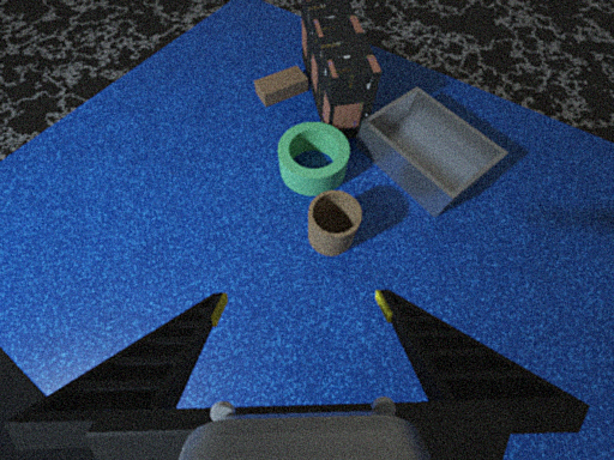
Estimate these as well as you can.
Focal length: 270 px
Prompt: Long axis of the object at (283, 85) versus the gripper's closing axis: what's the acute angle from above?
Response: roughly 28 deg

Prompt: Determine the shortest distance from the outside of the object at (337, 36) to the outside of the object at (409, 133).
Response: roughly 0.6 cm

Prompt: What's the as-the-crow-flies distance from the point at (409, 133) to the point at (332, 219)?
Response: roughly 21.9 cm

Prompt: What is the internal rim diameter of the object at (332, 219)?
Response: roughly 5.7 cm

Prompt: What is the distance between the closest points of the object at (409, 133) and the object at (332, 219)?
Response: roughly 11.1 cm

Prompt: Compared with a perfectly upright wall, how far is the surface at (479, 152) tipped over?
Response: roughly 0 deg

